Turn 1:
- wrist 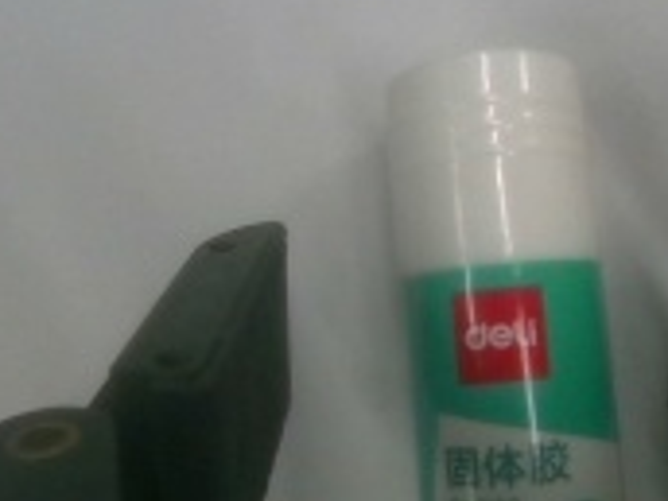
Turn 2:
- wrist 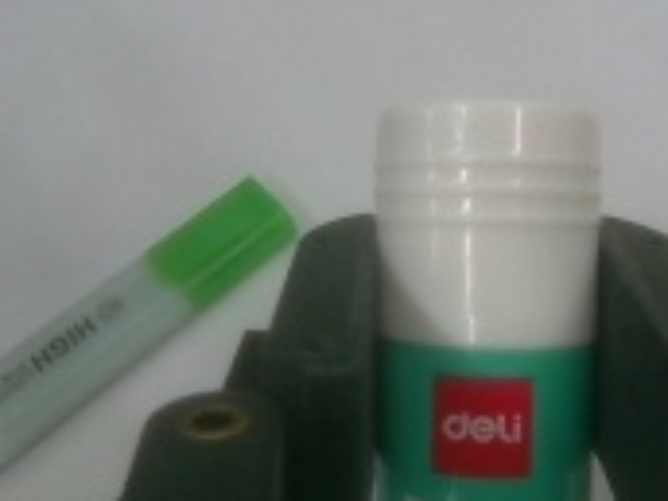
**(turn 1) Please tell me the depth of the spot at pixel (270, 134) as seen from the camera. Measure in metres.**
about 0.130 m

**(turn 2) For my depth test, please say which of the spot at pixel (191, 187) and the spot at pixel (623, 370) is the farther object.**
the spot at pixel (191, 187)

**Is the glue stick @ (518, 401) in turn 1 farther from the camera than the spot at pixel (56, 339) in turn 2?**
no

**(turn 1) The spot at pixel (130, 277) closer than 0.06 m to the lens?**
no

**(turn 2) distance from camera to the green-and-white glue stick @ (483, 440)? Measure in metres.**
about 0.073 m

